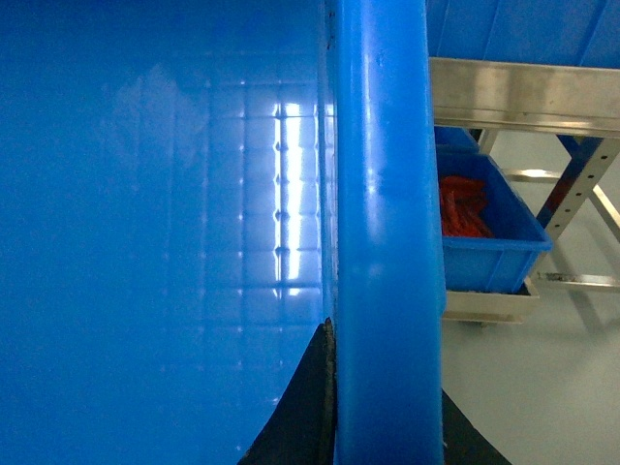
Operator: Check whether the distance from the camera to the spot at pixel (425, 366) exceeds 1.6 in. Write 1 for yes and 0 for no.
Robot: 1
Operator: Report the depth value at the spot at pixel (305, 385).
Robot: 72 mm.
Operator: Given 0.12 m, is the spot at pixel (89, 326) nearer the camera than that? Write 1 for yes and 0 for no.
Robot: 0
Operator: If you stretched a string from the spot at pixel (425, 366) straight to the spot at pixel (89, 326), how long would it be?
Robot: approx 215 mm
